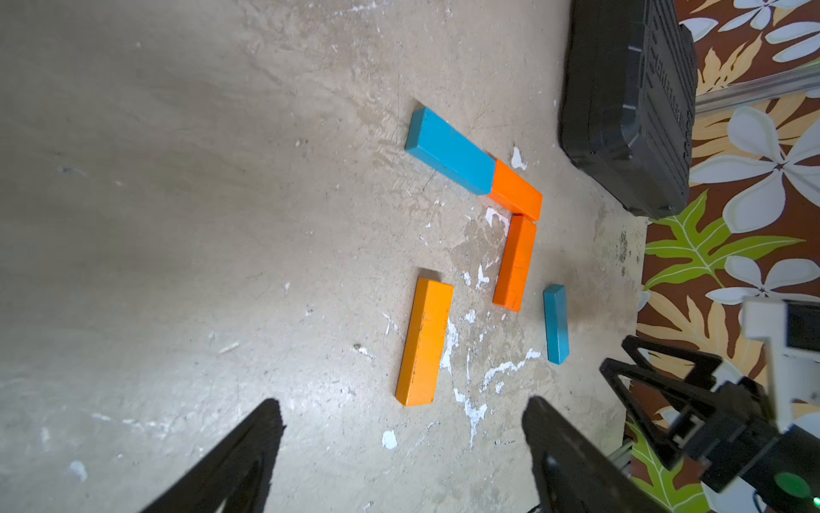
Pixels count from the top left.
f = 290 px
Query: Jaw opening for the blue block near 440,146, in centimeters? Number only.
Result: 3.3
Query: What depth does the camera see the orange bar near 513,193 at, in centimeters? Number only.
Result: 27.9
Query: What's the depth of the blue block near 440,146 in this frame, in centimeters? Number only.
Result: 21.3
